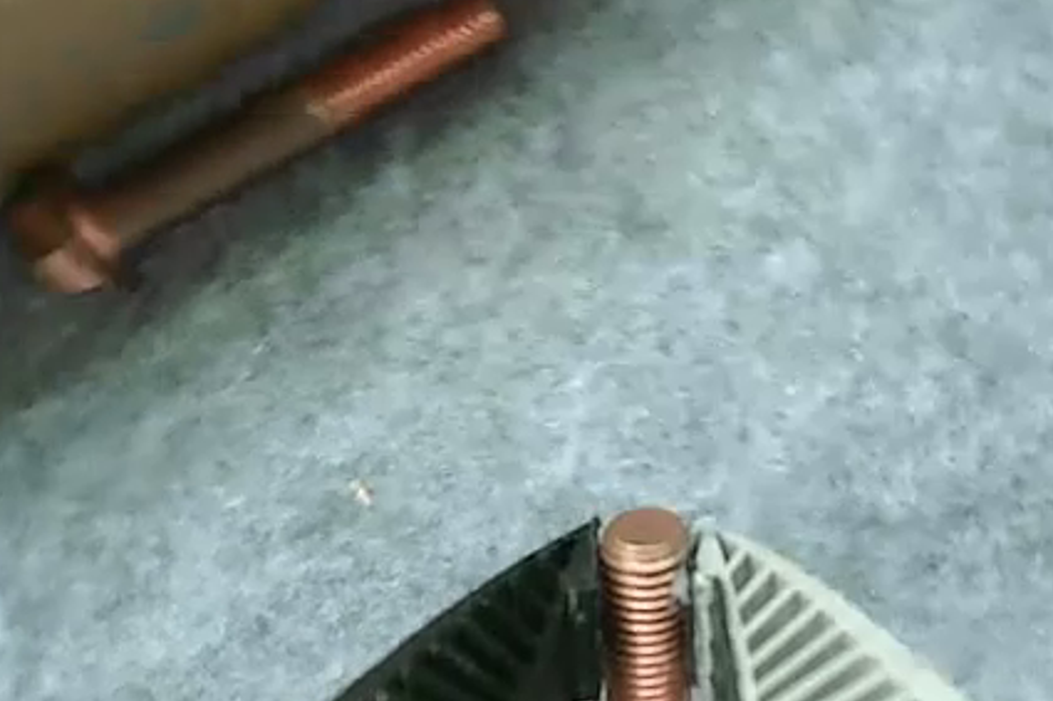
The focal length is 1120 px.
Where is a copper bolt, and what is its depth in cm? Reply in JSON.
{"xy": [73, 231], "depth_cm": 15.4}
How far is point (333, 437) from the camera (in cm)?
17.0
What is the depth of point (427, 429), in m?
0.170
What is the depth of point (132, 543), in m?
0.173
